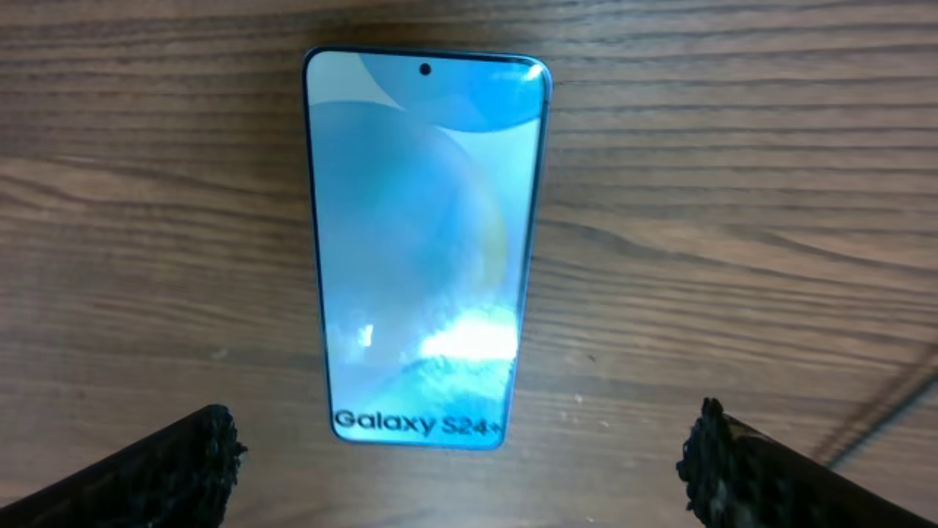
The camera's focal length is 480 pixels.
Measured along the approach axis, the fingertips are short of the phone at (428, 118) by 8 centimetres.
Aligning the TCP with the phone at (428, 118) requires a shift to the left.
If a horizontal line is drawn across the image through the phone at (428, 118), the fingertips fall below it.
